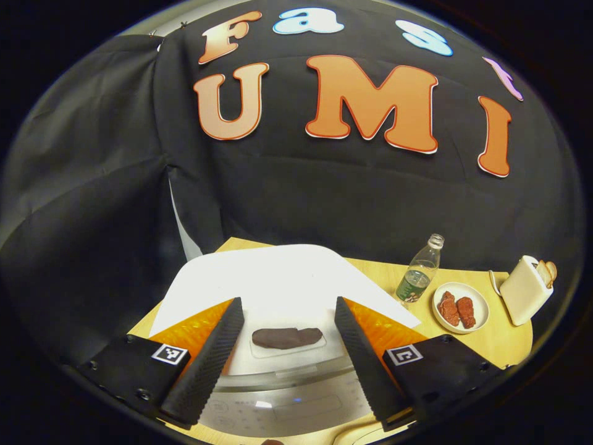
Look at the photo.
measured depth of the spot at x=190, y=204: 801 mm
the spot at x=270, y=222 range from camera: 687 mm
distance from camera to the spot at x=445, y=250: 526 mm
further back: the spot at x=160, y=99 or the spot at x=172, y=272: The spot at x=172, y=272
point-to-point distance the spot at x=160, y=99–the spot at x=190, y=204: 590 mm
